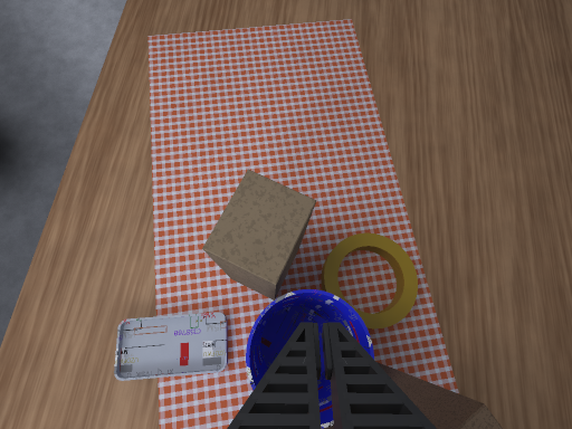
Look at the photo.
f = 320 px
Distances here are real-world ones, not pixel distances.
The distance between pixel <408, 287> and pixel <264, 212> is 22.0 cm.
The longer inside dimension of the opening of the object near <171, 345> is 11.2 cm.
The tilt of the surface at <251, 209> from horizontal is 0°.
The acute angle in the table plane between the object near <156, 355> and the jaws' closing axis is 4°.
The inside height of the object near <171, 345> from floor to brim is 0.9 cm.
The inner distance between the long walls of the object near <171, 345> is 5.7 cm.
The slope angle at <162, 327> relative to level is 0°.
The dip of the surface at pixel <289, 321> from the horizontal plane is 0°.
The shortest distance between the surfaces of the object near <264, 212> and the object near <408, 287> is 3.5 cm.
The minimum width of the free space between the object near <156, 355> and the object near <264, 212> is 3.8 cm.
